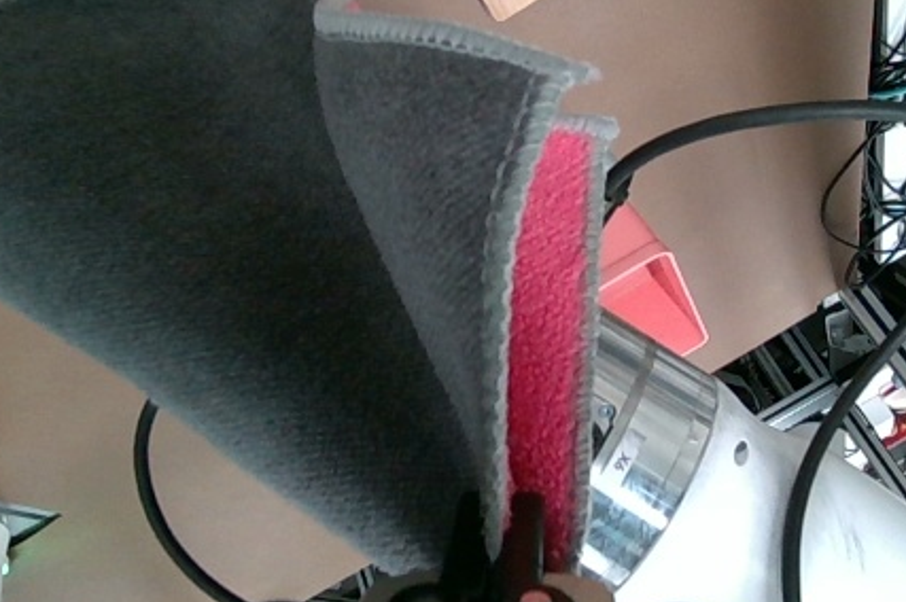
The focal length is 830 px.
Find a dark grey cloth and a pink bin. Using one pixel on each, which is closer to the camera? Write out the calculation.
Dark grey cloth: pixel (259, 208), depth: about 20.2 cm
Pink bin: pixel (646, 293), depth: about 90.7 cm
Compare the depths: 20.2 < 90.7
Closer to the camera: dark grey cloth
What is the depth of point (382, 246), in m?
0.172
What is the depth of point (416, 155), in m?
0.160
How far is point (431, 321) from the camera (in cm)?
15.8
